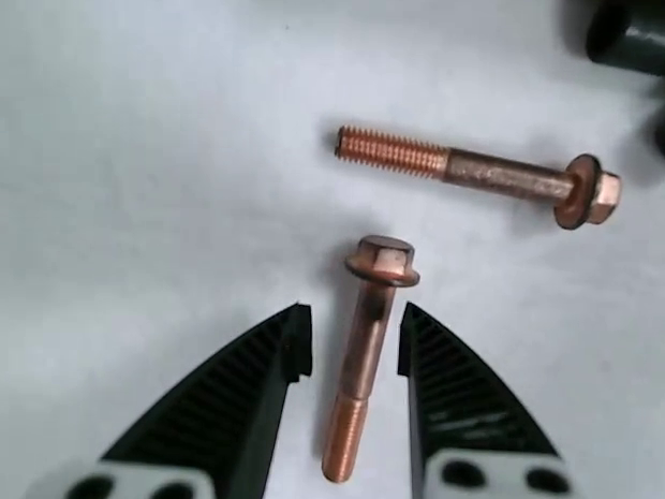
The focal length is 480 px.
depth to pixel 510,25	13.4 centimetres
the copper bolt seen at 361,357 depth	13.7 centimetres
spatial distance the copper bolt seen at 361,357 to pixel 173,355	5.5 centimetres
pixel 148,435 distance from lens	8.5 centimetres
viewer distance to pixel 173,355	14.2 centimetres
